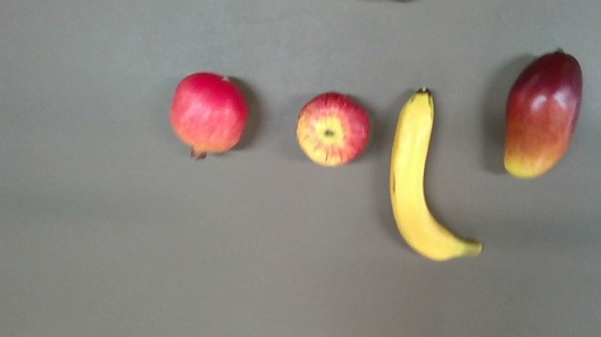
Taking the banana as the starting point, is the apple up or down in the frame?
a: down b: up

b

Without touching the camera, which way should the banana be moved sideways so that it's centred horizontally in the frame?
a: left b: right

a

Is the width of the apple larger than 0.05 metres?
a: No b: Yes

b

